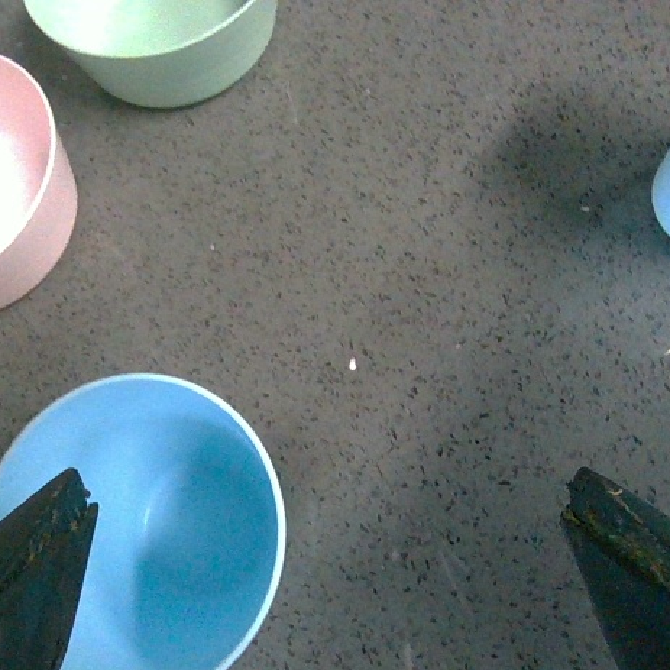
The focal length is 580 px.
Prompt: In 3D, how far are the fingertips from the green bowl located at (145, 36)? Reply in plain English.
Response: The distance from the fingertips to the green bowl located at (145, 36) is 26.7 cm.

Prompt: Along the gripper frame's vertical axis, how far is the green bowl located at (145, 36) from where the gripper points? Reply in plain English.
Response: The gripper's vertical error to the green bowl located at (145, 36), expressed in its own frame, is 6.4 cm up.

